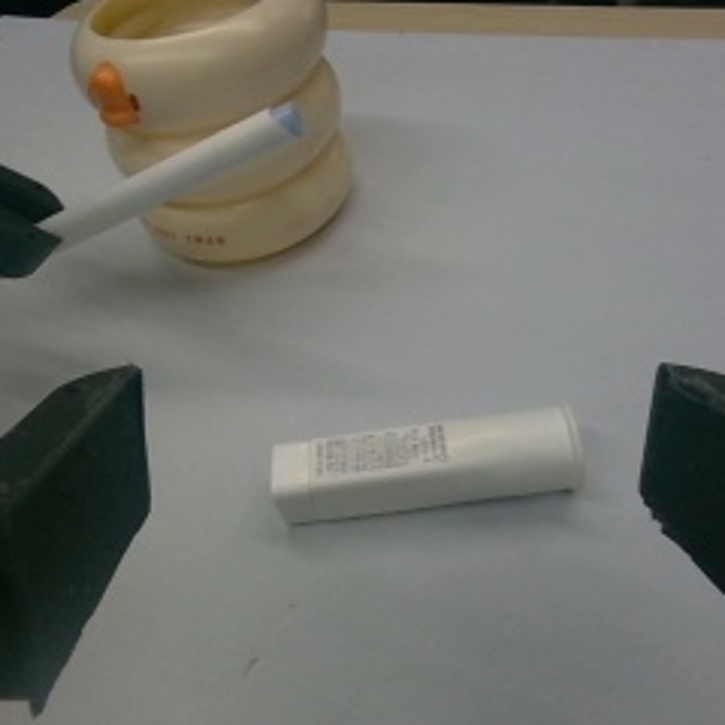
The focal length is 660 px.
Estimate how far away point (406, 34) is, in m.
0.424
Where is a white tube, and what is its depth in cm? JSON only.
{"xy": [430, 463], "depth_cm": 18.4}
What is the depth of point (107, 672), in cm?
18.2
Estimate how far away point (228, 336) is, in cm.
26.4
